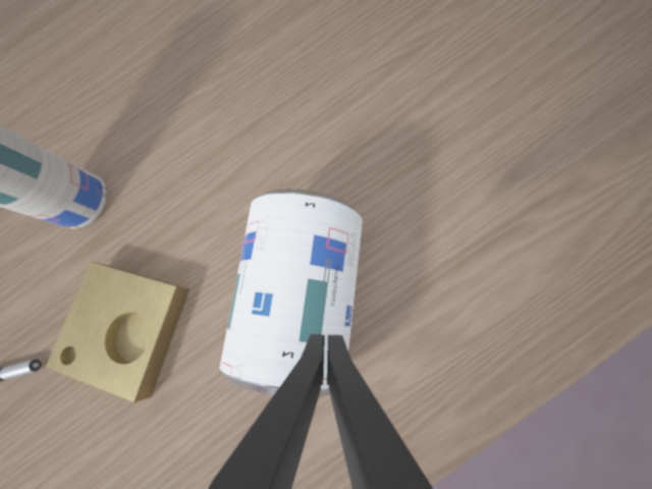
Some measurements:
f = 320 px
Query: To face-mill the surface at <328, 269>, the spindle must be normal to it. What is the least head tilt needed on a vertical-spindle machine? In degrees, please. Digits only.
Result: 41
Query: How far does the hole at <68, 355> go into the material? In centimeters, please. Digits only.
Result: 0.6
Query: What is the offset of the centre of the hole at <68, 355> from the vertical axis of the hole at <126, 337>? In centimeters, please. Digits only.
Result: 4.9
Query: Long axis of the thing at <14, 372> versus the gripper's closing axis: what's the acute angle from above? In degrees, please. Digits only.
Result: 16
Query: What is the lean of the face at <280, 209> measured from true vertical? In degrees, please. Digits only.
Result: 81
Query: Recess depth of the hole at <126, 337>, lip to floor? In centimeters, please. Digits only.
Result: 1.1
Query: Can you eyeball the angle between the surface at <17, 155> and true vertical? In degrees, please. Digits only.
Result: 0
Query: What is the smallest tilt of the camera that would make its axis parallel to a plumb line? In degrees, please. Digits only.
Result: 17
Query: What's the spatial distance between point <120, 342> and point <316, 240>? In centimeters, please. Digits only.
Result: 18.6
